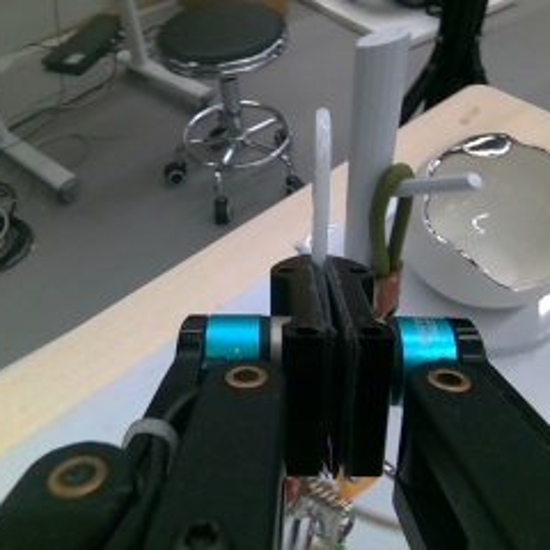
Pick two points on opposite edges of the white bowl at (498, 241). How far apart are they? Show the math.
Real span ≈ 13.2 cm
Edges: (472, 306), (530, 145)
Span in pixels = √((530 − 472)² + (306 − 145)²) = 171 px
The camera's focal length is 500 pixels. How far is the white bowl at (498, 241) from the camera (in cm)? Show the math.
Distance = focal length × real span ÷ span in pixels = 500 × 13.2 ÷ 171 = 38.6 cm
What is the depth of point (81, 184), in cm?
156.3
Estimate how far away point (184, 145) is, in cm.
144.2
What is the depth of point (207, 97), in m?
1.74
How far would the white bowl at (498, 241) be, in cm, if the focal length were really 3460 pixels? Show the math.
Distance = focal length × real span ÷ span in pixels = 3460 × 13.2 ÷ 171 = 267.1 cm
